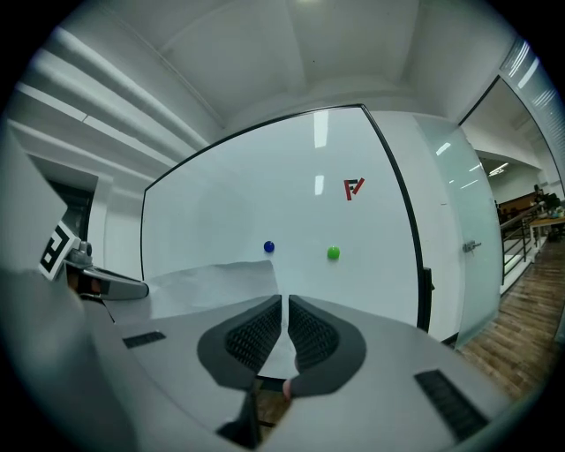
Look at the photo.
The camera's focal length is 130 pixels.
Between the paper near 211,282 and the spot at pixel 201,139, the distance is 90.8 cm.
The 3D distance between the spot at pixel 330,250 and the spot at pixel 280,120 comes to 46.9 cm.
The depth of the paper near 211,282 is 37.6 cm.
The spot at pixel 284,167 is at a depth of 37.8 cm.
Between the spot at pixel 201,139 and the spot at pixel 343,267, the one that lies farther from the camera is the spot at pixel 201,139.
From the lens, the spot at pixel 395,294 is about 26.4 cm away.
